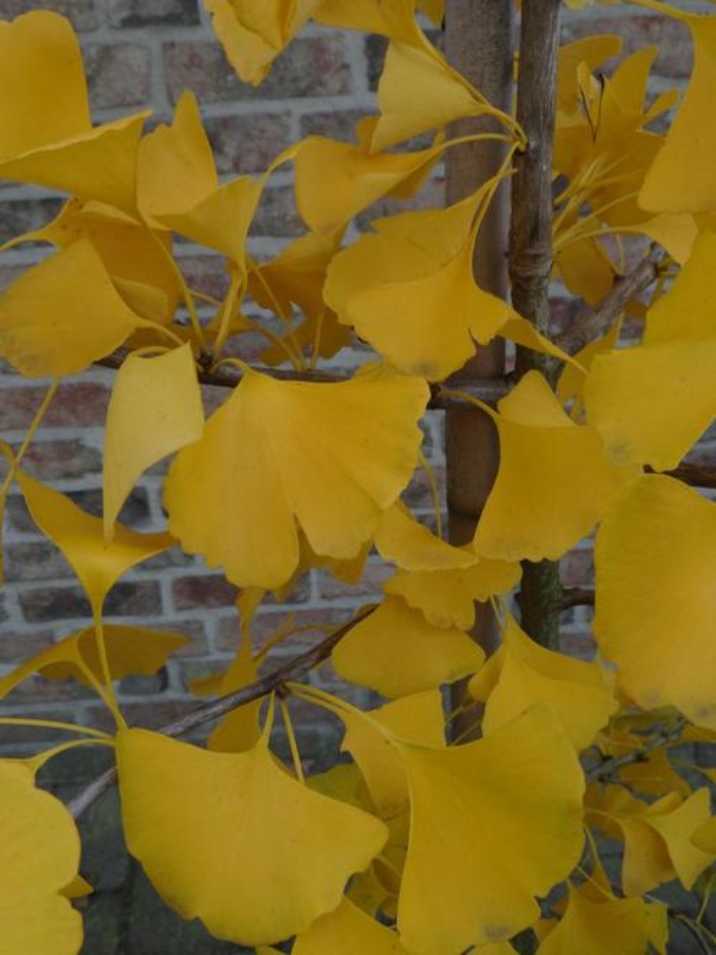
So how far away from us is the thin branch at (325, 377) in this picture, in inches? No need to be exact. 20
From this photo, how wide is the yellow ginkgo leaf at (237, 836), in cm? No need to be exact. 7
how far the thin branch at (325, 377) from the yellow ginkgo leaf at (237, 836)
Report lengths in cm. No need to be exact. 16
